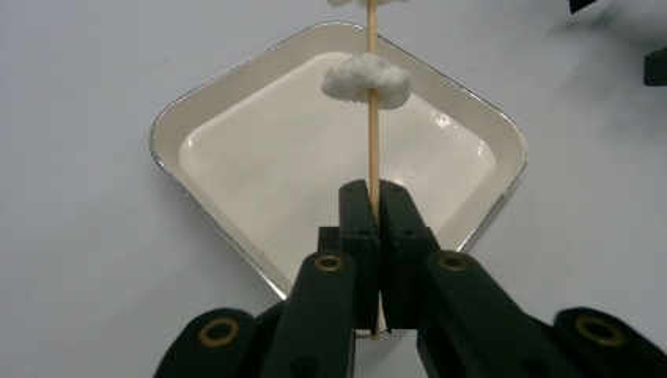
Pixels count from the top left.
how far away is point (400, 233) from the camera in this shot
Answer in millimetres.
about 74 mm

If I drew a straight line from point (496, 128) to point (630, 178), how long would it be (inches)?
about 3.3 in

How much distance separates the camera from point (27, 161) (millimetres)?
about 170 mm

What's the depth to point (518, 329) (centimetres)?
about 5.1 cm

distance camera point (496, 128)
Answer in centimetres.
about 19.0 cm

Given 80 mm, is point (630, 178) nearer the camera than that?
no

